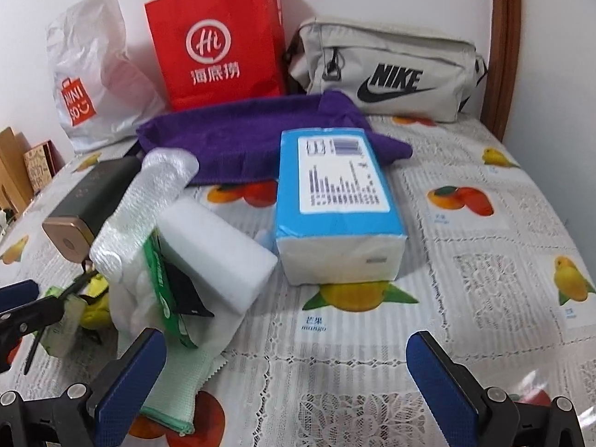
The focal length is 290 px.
**Question:** Okay, the purple towel located at (232, 139) versus the blue tissue pack located at (340, 230): which one's closer to the camera?
1) the blue tissue pack
2) the purple towel
**Answer:** 1

**Question:** I'm wondering whether the blue tissue pack located at (340, 230) is less wide than 60 mm.
1) No
2) Yes
**Answer:** 1

**Question:** Camera-to-grey Nike bag located at (394, 70) range?
1) 596 mm
2) 383 mm
**Answer:** 2

**Question:** I want to know how far the green packet located at (176, 328) is from the camera.
1) 175 mm
2) 121 mm
**Answer:** 1

